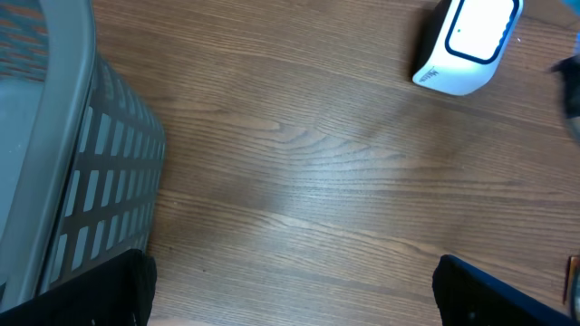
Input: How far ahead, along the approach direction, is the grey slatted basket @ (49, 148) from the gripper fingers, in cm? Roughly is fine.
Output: 5cm
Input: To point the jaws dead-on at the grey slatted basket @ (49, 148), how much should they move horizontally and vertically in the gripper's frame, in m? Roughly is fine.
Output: left by 0.11m and up by 0.02m
